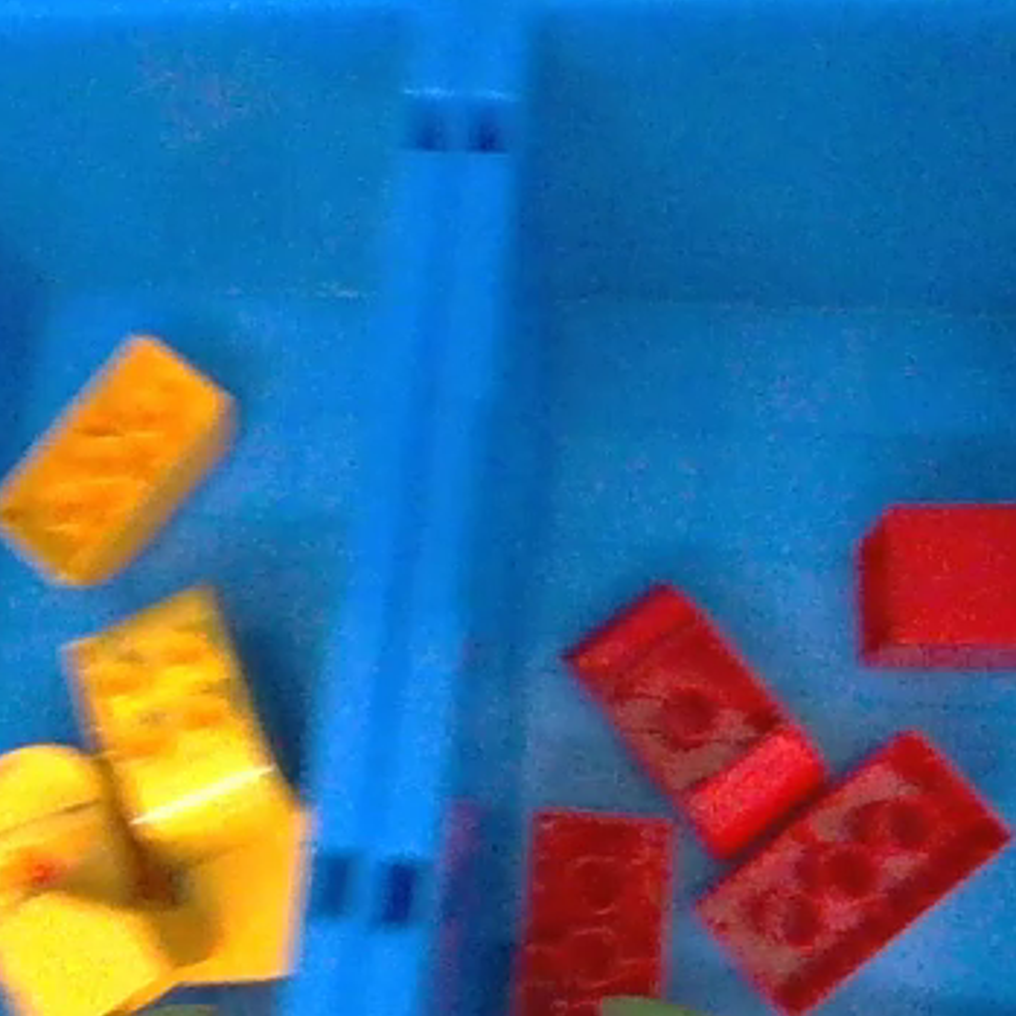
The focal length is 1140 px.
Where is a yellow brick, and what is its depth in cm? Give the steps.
Location: (112, 470)
Edge pixels: (29, 562), (196, 372)
Apparent size = sqrt((196 - 29)^2 + (562 - 372)^2) = 253 px
Real size: about 6.7 cm
Distance from the camera = focal length * real size / apparent size = 1140 * 6.7 / 253 = 30.2 cm
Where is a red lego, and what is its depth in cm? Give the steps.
Location: (901, 834)
Edge pixels: (739, 967), (963, 781)
Apparent size = sqrt((963 - 739)^2 + (967 - 781)^2) = 291 px
Real size: about 6.4 cm
Distance from the camera = focal length * real size / apparent size = 1140 * 6.4 / 291 = 25.1 cm
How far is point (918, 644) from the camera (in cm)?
24.9
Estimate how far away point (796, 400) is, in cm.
29.2
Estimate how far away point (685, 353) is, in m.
0.30
